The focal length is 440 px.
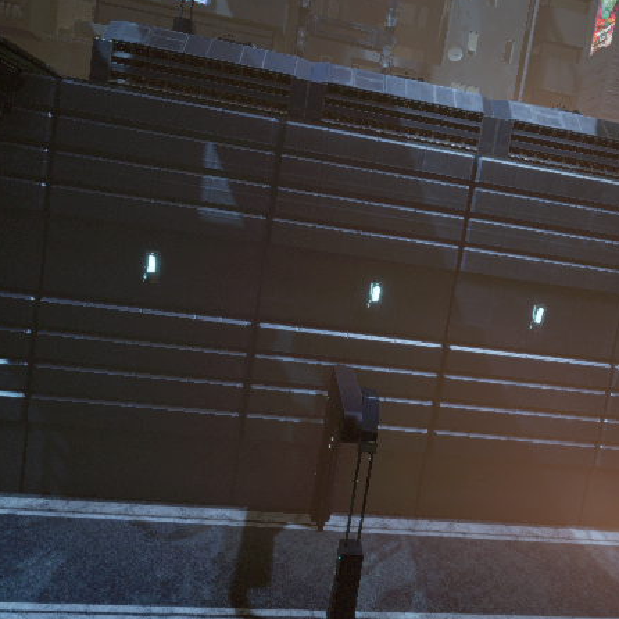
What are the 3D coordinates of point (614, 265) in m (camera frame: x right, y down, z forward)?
(10.04, -1.44, 13.46)

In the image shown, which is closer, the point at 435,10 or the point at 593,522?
the point at 593,522

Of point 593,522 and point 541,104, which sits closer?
point 593,522

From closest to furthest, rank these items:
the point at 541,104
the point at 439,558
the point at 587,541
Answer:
the point at 439,558, the point at 587,541, the point at 541,104

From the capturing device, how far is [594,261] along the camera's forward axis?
527 inches

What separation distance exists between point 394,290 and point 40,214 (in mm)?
10338

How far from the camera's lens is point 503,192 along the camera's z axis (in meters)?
13.0

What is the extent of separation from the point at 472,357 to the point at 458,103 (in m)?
8.10

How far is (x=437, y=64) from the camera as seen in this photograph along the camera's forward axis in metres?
25.0

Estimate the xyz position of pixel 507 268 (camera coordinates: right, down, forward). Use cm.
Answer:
(631, -132, 1340)

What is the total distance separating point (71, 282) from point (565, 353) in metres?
15.5

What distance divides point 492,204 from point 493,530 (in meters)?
10.7

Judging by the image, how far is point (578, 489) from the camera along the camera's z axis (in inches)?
600

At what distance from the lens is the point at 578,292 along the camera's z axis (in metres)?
13.8

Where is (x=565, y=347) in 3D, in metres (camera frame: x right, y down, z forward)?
(8.62, 1.26, 14.19)

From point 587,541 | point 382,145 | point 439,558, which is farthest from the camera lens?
point 587,541

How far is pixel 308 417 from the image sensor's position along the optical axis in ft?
47.5

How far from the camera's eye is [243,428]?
47.0ft

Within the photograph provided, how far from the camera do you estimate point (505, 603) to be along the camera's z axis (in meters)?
12.1

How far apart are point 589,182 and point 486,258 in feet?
13.6

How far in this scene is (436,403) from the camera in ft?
47.4

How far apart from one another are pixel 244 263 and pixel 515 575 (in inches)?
473

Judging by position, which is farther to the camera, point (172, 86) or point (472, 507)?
point (472, 507)
